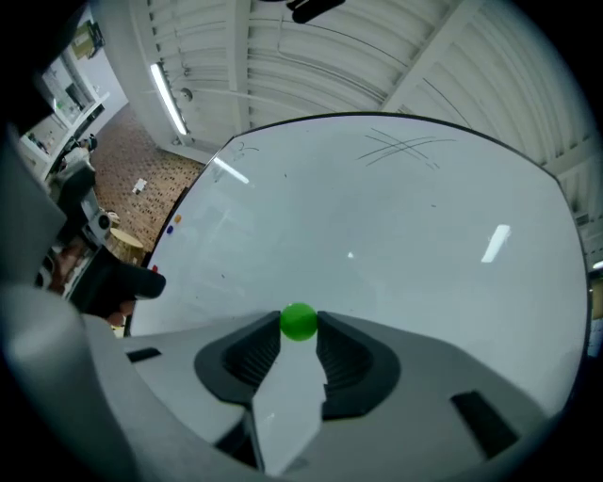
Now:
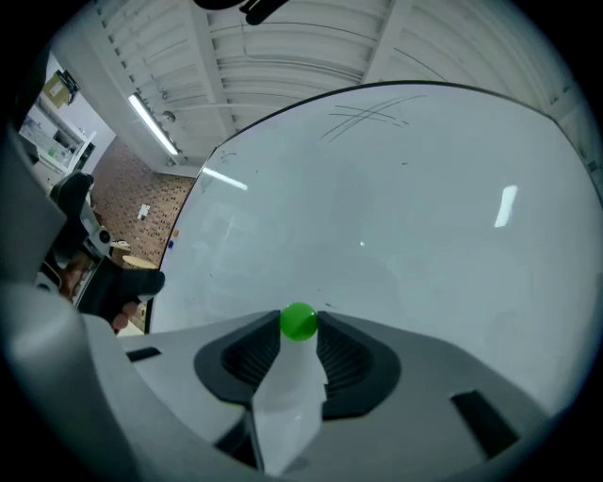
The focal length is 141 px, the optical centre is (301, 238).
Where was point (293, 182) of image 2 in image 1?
[324, 197]
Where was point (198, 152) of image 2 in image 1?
[206, 137]
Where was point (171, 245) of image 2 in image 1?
[169, 230]
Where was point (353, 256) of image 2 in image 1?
[380, 283]
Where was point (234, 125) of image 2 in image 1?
[249, 118]
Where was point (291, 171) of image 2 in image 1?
[322, 186]
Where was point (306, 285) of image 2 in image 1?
[332, 305]
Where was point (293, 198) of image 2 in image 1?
[324, 214]
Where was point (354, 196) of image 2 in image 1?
[385, 227]
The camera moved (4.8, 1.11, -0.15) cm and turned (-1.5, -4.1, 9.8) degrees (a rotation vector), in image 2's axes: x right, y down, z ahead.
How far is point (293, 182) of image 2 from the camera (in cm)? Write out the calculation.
Same point in image 1: (324, 197)
Lens distortion: small
With the camera's turn undone = (324, 197) rotated by (1.5, 4.1, -9.8) degrees = (327, 188)
Disparity in x = 327 - 293 = 34 px
Pixels from centre = 327 - 301 = 26 px
Depth = (focal length * move right - pixels from centre * move ahead) / disparity = (141 * 4.8 - 26 * (-0.15)) / 34 = (676.8 - (-3.9)) / 34 = 680.7 / 34 = 20.0 cm
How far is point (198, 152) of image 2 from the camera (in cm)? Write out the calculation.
Same point in image 1: (206, 137)
Lens distortion: too large to triangulate
Estimated depth ≈ 211.3 cm
